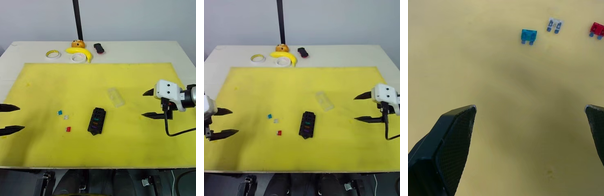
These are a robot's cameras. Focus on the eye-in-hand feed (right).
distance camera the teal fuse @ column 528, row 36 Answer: 19.3 cm
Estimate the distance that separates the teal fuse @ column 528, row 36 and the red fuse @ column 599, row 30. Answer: 8.3 cm
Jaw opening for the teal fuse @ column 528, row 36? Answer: 1.7 cm
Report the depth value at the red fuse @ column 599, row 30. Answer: 18.5 cm
